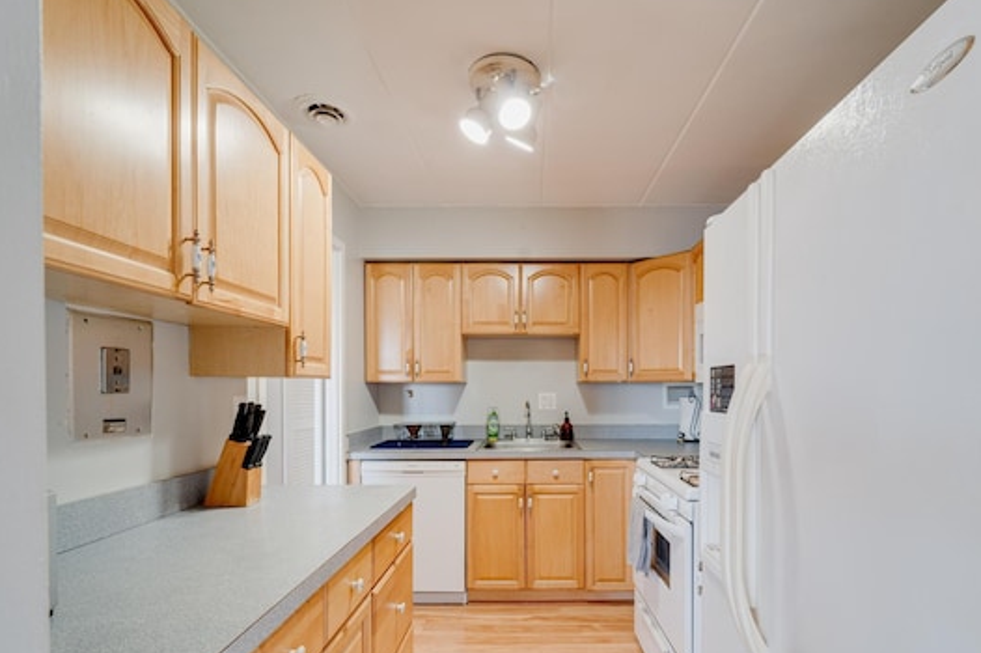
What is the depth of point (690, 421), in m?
3.274
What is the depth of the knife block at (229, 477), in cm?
152.7
